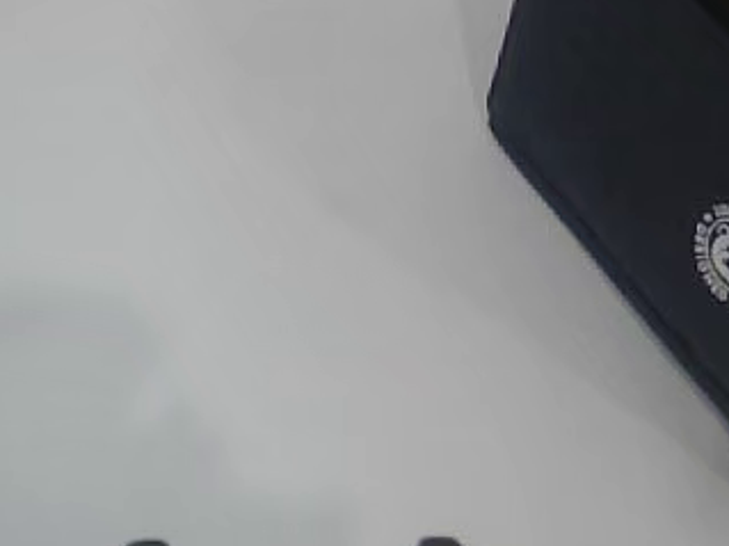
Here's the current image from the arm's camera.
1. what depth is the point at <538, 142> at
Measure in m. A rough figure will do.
about 0.43 metres
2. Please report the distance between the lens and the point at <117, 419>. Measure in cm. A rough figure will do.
about 37 centimetres
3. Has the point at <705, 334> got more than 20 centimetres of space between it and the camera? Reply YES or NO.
YES
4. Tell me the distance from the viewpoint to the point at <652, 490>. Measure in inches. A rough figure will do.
about 14 inches
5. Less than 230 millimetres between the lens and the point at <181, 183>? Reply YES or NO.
NO
